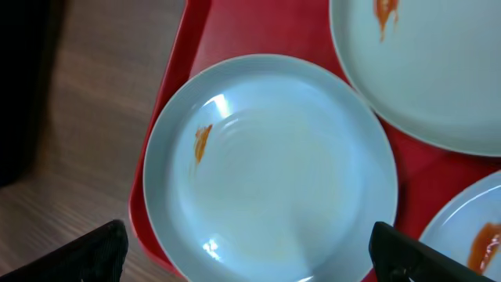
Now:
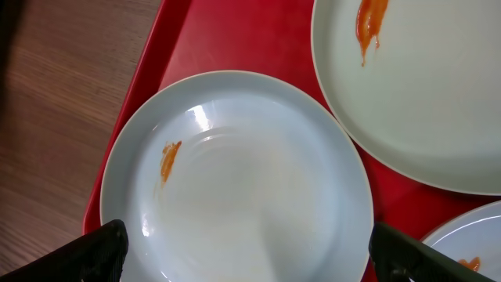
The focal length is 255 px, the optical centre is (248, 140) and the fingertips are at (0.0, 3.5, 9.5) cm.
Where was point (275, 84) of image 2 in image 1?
[296, 64]
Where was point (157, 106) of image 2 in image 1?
[188, 94]
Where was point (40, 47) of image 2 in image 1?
[81, 49]
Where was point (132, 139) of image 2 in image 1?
[167, 127]
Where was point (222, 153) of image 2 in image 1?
[249, 133]
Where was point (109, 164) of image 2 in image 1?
[148, 151]
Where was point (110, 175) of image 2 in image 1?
[150, 162]
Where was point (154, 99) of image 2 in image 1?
[185, 88]
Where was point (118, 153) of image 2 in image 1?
[155, 141]
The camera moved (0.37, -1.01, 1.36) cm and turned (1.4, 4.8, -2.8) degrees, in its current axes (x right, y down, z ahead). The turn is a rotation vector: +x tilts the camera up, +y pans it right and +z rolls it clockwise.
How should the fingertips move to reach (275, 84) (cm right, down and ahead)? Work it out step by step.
Match in image 1: (296, 64)
Lens distortion: small
Without the rotation = (296, 64) rotated by (-1.4, -4.8, 2.8) degrees = (277, 74)
Parallax in y = 74 - 84 = -10 px
Pixels from centre = 74 - 140 = -66 px
Depth = (focal length * move down - pixels from centre * move ahead) / parallax = (255 * (-1.01) - (-66) * 1.36) / (-10) = (-257.55 - (-89.76)) / (-10) = -167.79 / (-10) = 16.8 cm
Right of the camera = (x - centre x) * depth / focal length = (275 - 248) * 16.8 / 255 = 1.8 cm
Down from the camera = (y - centre y) * depth / focal length = (84 - 140) * 16.8 / 255 = -3.7 cm
Offset = (right, down, depth) - fingertips = (1.8, -3.7, 16.8) - (0.0, 3.5, 9.5) = (1.8, -7.2, 7.3) cm
Between the fingers? no
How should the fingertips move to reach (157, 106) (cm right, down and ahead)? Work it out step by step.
Match in image 1: (188, 94)
Lens distortion: small
Without the rotation = (188, 94) rotated by (-1.4, -4.8, 2.8) degrees = (168, 96)
Parallax in x = 168 - 157 = 11 px
Pixels from centre = 168 - 248 = -80 px
Depth = (focal length * move right - pixels from centre * move ahead) / parallax = (255 * 0.37 - (-80) * 1.36) / 11 = (94.35 - (-108.8)) / 11 = 203.15 / 11 = 18.5 cm
Right of the camera = (x - centre x) * depth / focal length = (157 - 248) * 18.5 / 255 = -6.6 cm
Down from the camera = (y - centre y) * depth / focal length = (106 - 140) * 18.5 / 255 = -2.5 cm
Offset = (right, down, depth) - fingertips = (-6.6, -2.5, 18.5) - (0.0, 3.5, 9.5) = (-6.6, -6.0, 9.0) cm
Between the fingers? no
